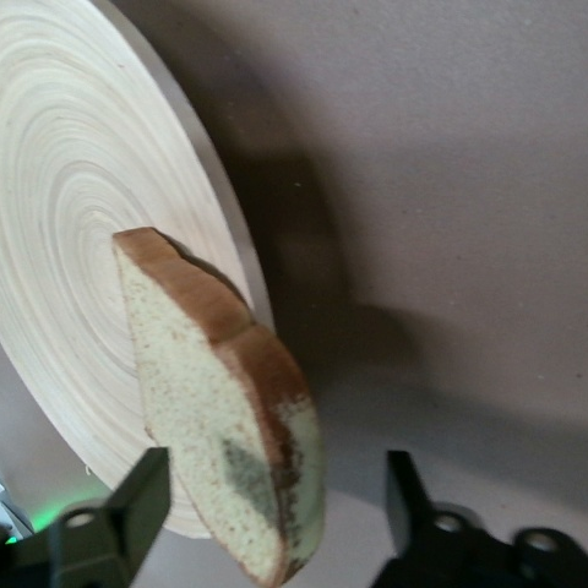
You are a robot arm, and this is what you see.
Q1. In the photo, does the bread appear to the left of the hand? Write 1 for yes and 0 for no.
A1. 1

Q2. Sideways adjustment for the plate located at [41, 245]? No need to be exact. Spell it out.
A2. Sixteen centimetres to the left.

